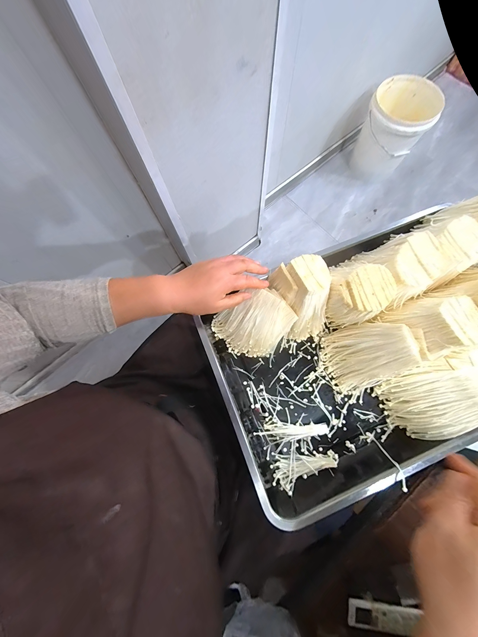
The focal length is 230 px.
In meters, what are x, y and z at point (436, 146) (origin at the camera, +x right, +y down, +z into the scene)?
(1.214, -1.059, 1.429)

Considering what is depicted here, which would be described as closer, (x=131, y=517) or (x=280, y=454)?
(x=131, y=517)

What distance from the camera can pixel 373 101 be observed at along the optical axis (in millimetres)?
1039

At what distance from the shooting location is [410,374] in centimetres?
40.5

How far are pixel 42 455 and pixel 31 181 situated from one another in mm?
585

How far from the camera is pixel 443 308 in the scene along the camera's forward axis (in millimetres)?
347

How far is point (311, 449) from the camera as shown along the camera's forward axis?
0.409 m

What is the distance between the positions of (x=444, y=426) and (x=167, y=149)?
29.09 inches

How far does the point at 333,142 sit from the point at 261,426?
151.0 centimetres

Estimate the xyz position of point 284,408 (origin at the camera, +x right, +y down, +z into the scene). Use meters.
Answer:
(0.084, 0.167, 0.431)

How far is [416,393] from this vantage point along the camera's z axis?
0.394 metres

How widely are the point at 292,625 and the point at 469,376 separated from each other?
2.319ft

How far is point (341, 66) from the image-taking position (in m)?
0.862

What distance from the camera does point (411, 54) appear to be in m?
1.006

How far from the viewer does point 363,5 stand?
0.728m

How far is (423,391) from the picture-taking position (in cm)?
39.1

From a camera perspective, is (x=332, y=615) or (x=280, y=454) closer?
(x=280, y=454)

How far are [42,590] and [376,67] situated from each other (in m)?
1.617

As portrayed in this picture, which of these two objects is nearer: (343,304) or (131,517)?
(131,517)

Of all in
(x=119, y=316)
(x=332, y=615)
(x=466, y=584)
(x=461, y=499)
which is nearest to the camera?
(x=466, y=584)

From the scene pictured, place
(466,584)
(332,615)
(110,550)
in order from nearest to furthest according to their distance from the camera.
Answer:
(110,550)
(466,584)
(332,615)

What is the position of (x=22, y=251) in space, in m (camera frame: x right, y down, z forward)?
(-0.576, -0.178, 0.620)

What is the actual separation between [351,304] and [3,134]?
2.107ft
